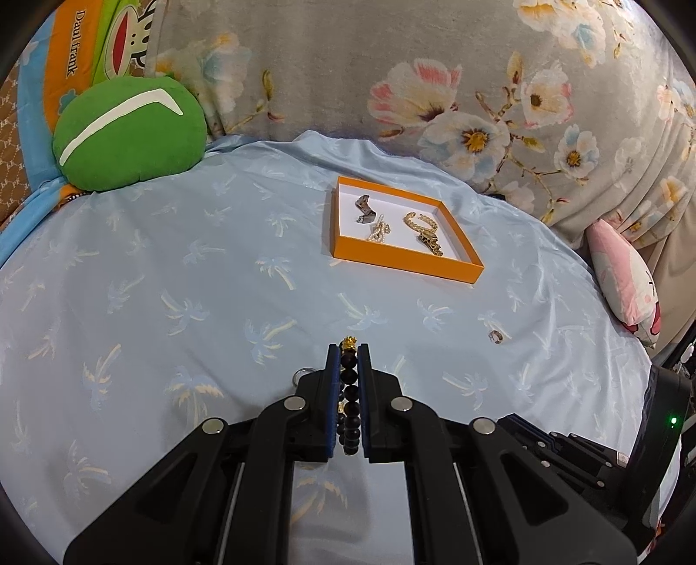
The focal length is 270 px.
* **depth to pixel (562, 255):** 56.7 cm.
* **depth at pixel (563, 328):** 33.2 cm.
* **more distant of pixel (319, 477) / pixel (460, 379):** Pixel (460, 379).
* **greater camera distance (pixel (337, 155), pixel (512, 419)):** Pixel (337, 155).
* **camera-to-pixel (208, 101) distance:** 44.1 cm.
